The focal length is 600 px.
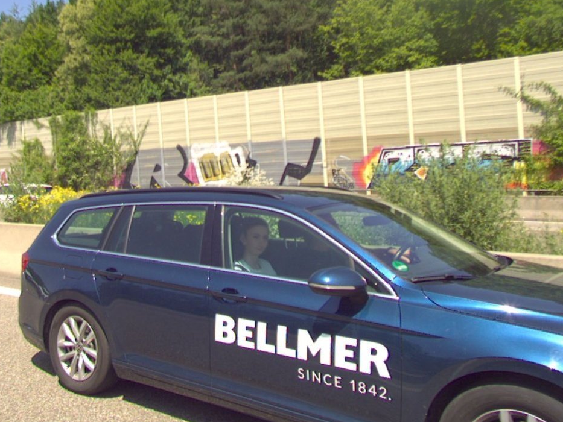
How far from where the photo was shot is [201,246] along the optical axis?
15.6 ft

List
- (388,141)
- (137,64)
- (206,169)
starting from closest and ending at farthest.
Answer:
(388,141) → (206,169) → (137,64)

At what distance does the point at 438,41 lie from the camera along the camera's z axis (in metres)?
36.4

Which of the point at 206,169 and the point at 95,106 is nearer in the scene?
the point at 206,169

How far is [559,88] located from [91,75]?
2625cm

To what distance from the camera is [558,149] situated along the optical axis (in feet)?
77.7

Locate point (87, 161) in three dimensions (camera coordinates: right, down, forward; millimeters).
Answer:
(-12322, -3015, 36866)

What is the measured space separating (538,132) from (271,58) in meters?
29.7

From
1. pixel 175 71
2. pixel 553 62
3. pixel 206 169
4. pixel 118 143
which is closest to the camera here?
pixel 553 62

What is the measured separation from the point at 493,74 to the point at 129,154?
19.9m

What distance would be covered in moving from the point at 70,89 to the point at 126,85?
16.0 ft

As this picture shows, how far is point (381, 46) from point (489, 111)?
1304cm

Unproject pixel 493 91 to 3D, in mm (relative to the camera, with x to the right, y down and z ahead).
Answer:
(7917, -4486, 24769)

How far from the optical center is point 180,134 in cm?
3274

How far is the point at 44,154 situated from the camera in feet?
130

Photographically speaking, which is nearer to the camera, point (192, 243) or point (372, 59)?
point (192, 243)

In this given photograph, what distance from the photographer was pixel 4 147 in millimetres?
42589

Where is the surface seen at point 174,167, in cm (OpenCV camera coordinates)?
(-595, -232, 3317)

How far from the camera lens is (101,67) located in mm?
37024

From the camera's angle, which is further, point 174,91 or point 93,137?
point 174,91

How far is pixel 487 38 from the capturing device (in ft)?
112

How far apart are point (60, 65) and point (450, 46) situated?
1069 inches

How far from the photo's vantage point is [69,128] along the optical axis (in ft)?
124
